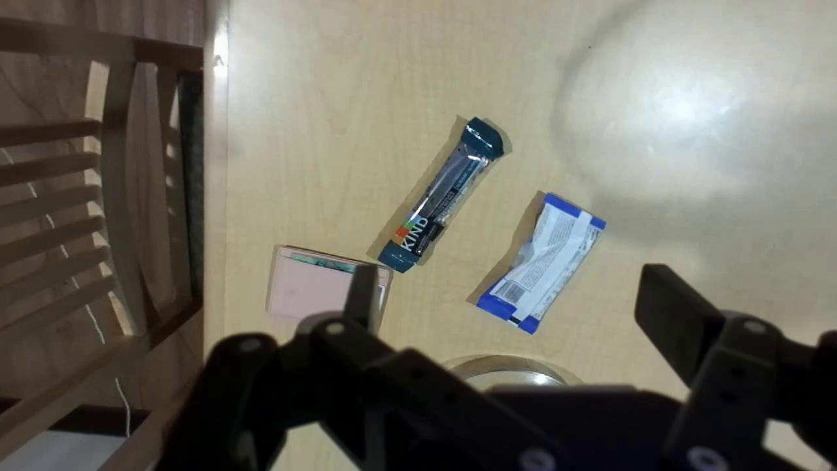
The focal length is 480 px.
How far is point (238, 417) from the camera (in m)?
0.086
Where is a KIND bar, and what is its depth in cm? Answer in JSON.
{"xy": [478, 151], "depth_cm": 43.8}
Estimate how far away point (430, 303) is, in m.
0.503
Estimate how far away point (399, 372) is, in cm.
9.2
